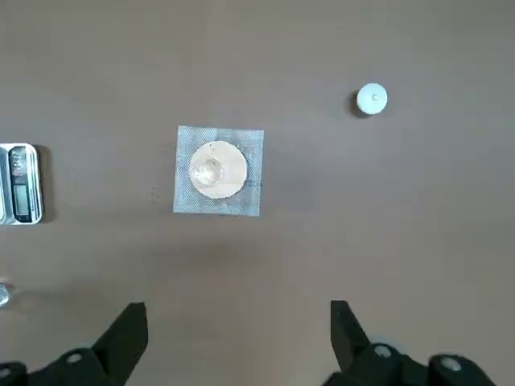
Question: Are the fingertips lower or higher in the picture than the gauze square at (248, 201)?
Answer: lower

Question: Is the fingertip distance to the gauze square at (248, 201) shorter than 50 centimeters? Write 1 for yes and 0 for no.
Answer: 1

